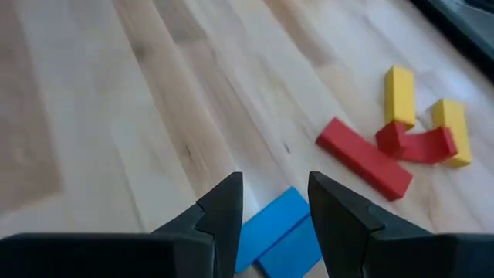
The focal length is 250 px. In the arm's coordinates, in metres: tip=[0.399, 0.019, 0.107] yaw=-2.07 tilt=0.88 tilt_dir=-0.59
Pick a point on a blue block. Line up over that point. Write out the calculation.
Blue block: pixel (275, 220)
Going straight down, the gripper lands at: (251, 224)
Error right in the picture ~ 0.018 m
Error up in the picture ~ 0.004 m
Picture right, in the arm's axes = (cos(yaw), sin(yaw)) = (cos(-2.07), sin(-2.07)) = (-0.479, -0.878)
Picture up, in the arm's axes = (-sin(yaw), cos(yaw)) = (0.878, -0.479)
Move = error right * picture right + error up * picture up = 0.018 * (-0.479, -0.878) + 0.004 * (0.878, -0.479) = (-0.005, -0.018) m
Target = tip + move = (0.399, 0.019) + (-0.005, -0.018) = (0.394, 0.001) m
Length of the move = sqrt((-0.005)**2 + (-0.018)**2) = 0.019 m
Lined up to begin with (within 0.02 m)? 0.019 < 0.02, so yes
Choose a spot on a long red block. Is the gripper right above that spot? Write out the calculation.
Long red block: pixel (371, 164)
Going straight down, the gripper lands at: (251, 224)
Error right in the picture ~ 0.110 m
Error up in the picture ~ 0.057 m
Picture right, in the arm's axes = (cos(yaw), sin(yaw)) = (cos(-2.07), sin(-2.07)) = (-0.479, -0.878)
Picture up, in the arm's axes = (-sin(yaw), cos(yaw)) = (0.878, -0.479)
Move = error right * picture right + error up * picture up = 0.110 * (-0.479, -0.878) + 0.057 * (0.878, -0.479) = (-0.003, -0.124) m
Target = tip + move = (0.399, 0.019) + (-0.003, -0.124) = (0.396, -0.105) m
Length of the move = sqrt((-0.003)**2 + (-0.124)**2) = 0.124 m
Lined up (within 0.02 m)? 0.124 >= 0.02, so no
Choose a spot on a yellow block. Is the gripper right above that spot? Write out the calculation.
Yellow block: pixel (400, 91)
Going straight down, the gripper lands at: (251, 224)
Error right in the picture ~ 0.163 m
Error up in the picture ~ 0.145 m
Picture right, in the arm's axes = (cos(yaw), sin(yaw)) = (cos(-2.07), sin(-2.07)) = (-0.479, -0.878)
Picture up, in the arm's axes = (-sin(yaw), cos(yaw)) = (0.878, -0.479)
Move = error right * picture right + error up * picture up = 0.163 * (-0.479, -0.878) + 0.145 * (0.878, -0.479) = (0.049, -0.213) m
Target = tip + move = (0.399, 0.019) + (0.049, -0.213) = (0.448, -0.194) m
Length of the move = sqrt(0.049**2 + (-0.213)**2) = 0.219 m
Lined up (within 0.02 m)? 0.219 >= 0.02, so no
